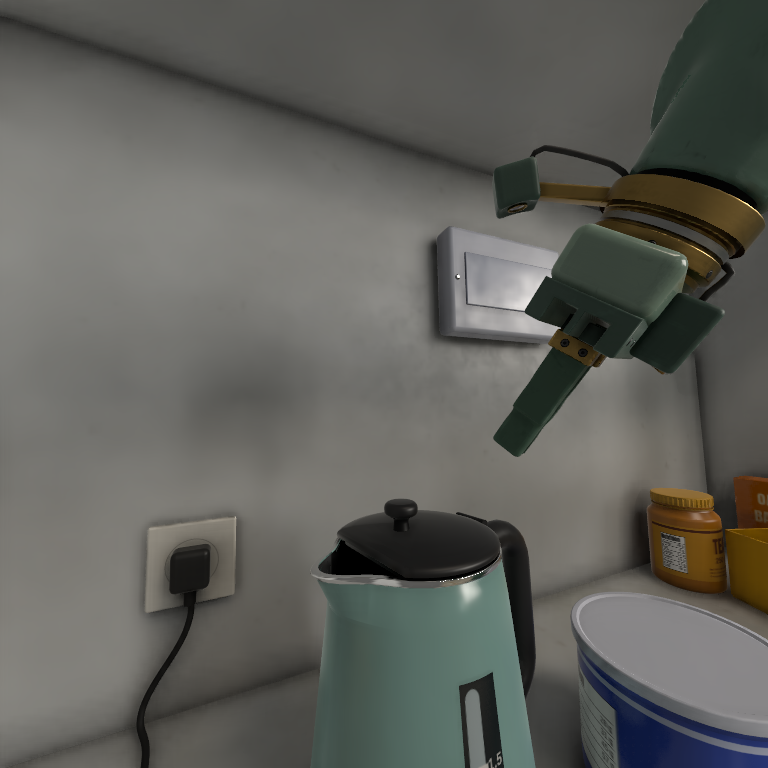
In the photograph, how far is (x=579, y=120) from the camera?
476mm

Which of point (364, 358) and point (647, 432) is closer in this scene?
point (364, 358)

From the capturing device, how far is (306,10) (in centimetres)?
34.0

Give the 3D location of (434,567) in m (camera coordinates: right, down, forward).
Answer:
(0.029, 0.104, 0.192)

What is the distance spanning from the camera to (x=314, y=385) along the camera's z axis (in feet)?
1.430

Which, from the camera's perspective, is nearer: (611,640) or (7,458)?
(611,640)

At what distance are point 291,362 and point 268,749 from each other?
0.380m

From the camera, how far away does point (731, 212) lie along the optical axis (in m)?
0.144

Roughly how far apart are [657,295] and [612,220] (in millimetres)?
59

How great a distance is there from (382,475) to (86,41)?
0.596 metres

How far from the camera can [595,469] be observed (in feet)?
2.068

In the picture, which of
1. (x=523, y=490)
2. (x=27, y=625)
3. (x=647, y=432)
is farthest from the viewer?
(x=647, y=432)

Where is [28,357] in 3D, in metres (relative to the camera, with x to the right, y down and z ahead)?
(-0.344, -0.026, 0.328)

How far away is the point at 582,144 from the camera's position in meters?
0.520

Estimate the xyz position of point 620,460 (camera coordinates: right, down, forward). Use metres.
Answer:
(0.461, 0.149, 0.661)

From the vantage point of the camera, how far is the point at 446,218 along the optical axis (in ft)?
1.777

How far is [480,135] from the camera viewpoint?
49.9 centimetres

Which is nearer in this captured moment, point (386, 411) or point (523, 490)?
point (386, 411)

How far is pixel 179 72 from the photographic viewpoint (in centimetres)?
40.0

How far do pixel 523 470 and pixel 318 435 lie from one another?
349 mm

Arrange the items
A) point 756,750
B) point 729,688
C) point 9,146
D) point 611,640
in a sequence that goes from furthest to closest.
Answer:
point 9,146
point 611,640
point 729,688
point 756,750

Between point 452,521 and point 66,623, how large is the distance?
382 millimetres

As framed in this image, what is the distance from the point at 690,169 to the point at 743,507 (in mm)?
860
